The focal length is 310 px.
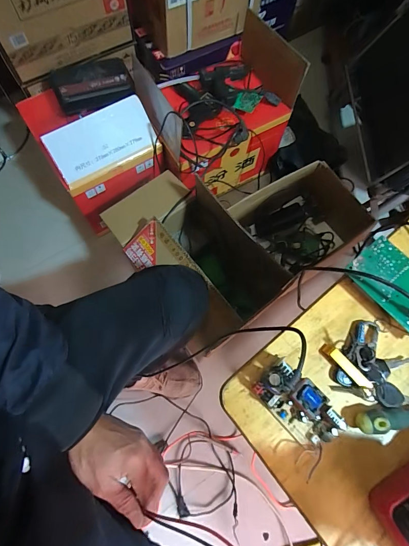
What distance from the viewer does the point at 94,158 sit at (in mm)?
759

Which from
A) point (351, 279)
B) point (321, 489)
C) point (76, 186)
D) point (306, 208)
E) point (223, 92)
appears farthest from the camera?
point (306, 208)

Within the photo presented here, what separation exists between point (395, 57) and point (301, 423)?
1.143 m

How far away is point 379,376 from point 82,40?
1.045 meters

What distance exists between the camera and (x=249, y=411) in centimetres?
38.3

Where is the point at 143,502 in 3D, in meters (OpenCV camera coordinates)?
(-0.074, 0.264, 0.374)

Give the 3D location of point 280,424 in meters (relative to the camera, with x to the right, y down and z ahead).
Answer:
(0.086, 0.173, 0.377)

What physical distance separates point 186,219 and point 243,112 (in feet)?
1.155

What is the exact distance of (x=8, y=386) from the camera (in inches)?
13.55

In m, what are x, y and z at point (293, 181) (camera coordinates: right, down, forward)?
(0.272, -0.286, 0.954)

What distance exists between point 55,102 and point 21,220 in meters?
0.440

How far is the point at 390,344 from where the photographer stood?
1.359 ft

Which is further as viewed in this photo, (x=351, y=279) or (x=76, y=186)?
(x=76, y=186)

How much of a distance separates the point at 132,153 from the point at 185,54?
367 millimetres

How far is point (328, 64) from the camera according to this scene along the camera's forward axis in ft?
3.939

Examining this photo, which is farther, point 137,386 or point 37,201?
point 37,201

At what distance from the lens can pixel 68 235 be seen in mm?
1030

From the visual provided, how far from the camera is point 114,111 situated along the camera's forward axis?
0.742 meters

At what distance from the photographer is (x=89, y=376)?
0.426 meters

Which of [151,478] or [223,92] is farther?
[223,92]

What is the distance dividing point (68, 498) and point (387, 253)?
562 mm

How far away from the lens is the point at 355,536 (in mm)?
352

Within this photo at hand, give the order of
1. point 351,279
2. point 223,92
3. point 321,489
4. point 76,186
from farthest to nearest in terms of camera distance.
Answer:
1. point 223,92
2. point 76,186
3. point 351,279
4. point 321,489
